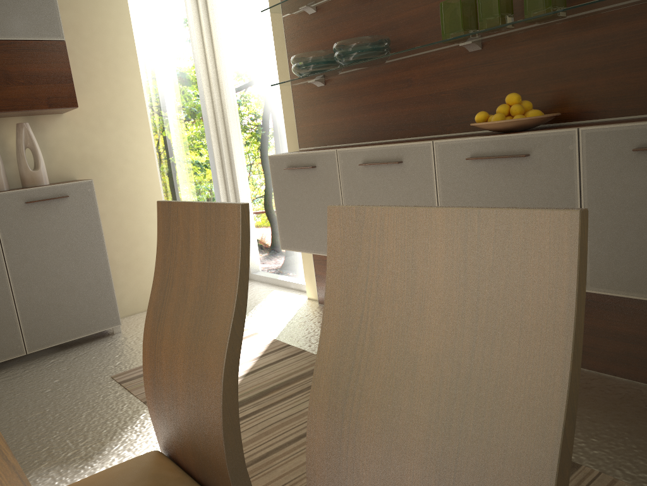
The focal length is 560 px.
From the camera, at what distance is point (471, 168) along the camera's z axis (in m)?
2.22

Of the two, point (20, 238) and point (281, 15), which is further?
point (281, 15)

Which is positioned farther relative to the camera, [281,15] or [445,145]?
[281,15]

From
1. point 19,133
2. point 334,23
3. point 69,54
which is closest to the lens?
point 334,23

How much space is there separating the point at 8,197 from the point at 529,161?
283cm

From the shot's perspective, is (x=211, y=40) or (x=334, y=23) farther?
(x=211, y=40)

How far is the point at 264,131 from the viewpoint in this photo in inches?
163

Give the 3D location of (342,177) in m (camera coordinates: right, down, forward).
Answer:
(0.10, -0.33, 2.82)

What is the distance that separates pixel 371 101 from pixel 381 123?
0.13 meters

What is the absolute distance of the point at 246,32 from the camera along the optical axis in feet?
13.3

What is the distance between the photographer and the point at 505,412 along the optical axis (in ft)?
1.88

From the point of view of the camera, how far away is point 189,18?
4.33m

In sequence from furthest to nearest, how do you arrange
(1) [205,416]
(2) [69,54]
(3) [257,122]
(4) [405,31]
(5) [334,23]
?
(3) [257,122] > (2) [69,54] > (5) [334,23] > (4) [405,31] > (1) [205,416]

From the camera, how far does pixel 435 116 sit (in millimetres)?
2721

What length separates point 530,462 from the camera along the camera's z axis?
1.79 ft

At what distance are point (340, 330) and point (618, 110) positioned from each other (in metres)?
1.80

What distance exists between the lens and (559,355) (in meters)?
0.54

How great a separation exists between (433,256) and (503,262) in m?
0.09

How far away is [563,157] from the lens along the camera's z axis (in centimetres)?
192

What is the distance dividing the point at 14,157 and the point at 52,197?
440mm

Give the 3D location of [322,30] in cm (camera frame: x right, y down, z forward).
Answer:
(-1, -121, 320)

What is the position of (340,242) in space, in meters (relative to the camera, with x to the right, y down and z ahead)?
(0.02, 0.00, 0.77)

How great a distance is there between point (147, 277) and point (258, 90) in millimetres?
1597
